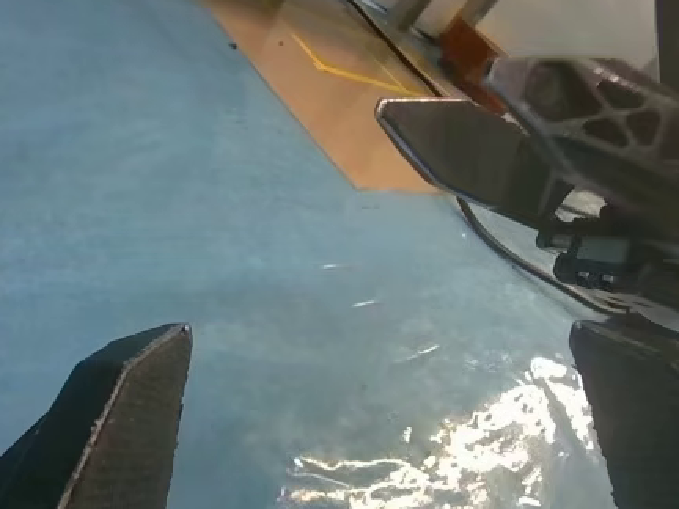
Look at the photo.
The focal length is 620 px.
For the log: distance between point (495, 501) and point (145, 355) in millimetres? Reply in plain English.
As the crow flies, point (495, 501) to point (145, 355) is 218 millimeters.
What depth would a depth sensor at the camera report for point (495, 501) in millimetres? Reply in plain English.
In this image, the depth of point (495, 501) is roughly 258 millimeters.
How much distance separates the camera from point (667, 241) in millimetres? Reply in plain English.
From the viewpoint of this photo, point (667, 241) is 157 millimeters away.
How far off is point (467, 183) from whoever took this picture in millimetres? Reply in plain English.
Seen from the camera, point (467, 183) lies at a depth of 195 millimeters.
